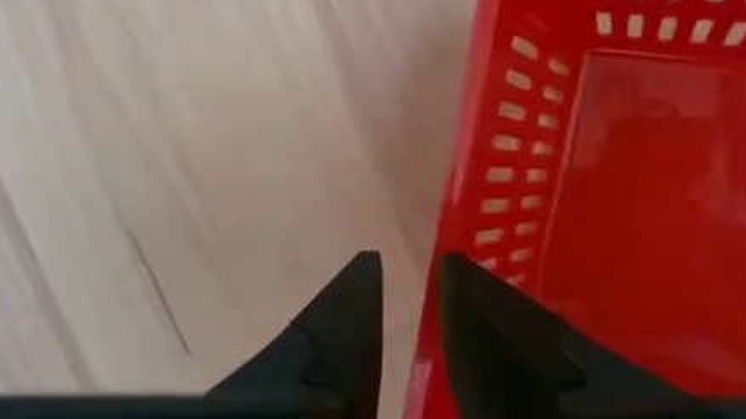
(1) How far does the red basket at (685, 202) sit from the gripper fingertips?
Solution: 8.3 cm
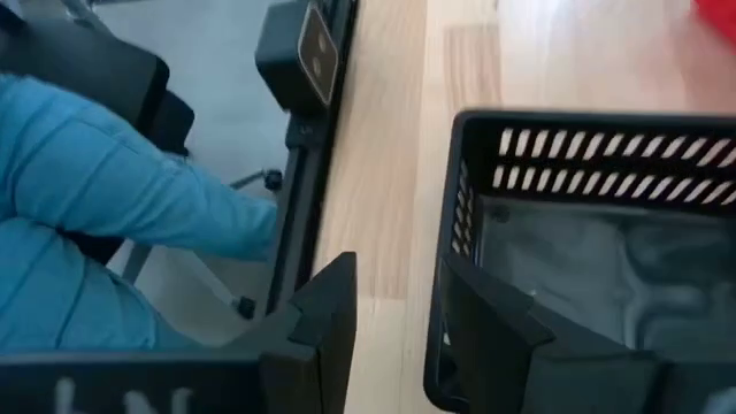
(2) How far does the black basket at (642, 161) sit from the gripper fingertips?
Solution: 12.1 cm
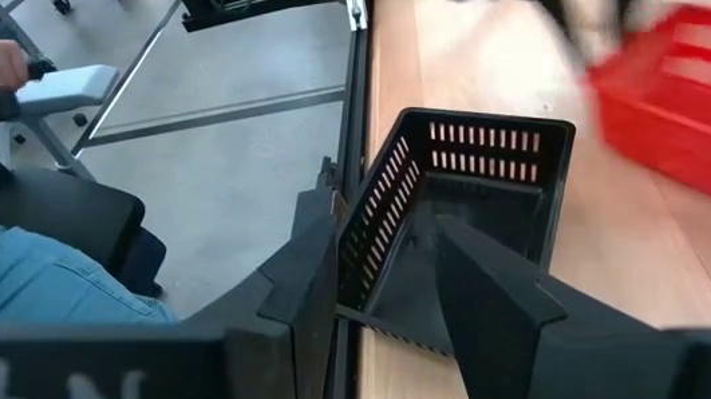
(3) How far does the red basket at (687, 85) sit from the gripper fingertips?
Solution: 34.8 cm
